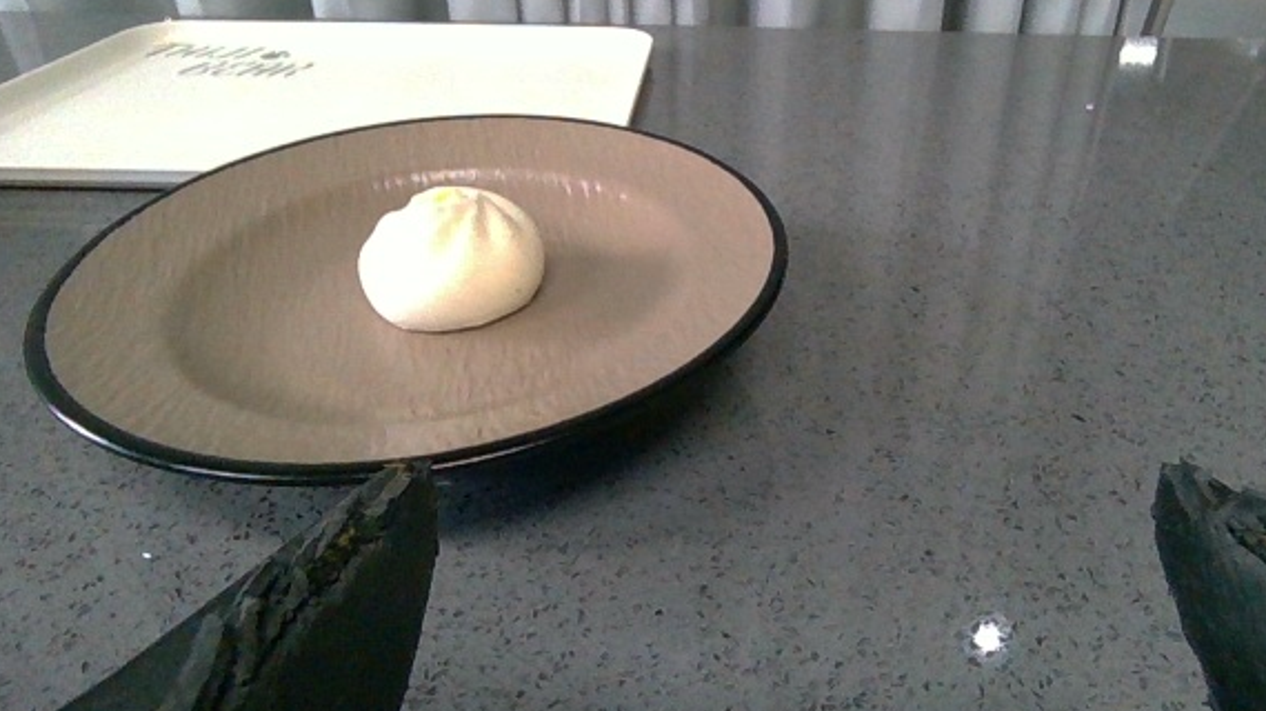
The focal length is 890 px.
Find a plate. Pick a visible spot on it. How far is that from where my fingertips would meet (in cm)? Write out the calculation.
Where the fingertips would meet: pixel (774, 487), depth ≈ 10.0 cm
Plate: pixel (212, 343), depth ≈ 26.4 cm
Ahead = object depth − fingertip depth = 26.4 − 10.0 = 16.4 cm
Right of the fingertips ≈ -15.6 cm
Down from the fingertips ≈ -0.6 cm
Total distance = √(ahead² + right² + down²) = √(16.4² + (-15.6)² + (-0.6)²) = 22.6 cm
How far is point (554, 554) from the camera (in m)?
0.23
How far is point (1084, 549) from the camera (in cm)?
23.4
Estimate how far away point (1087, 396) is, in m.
0.29
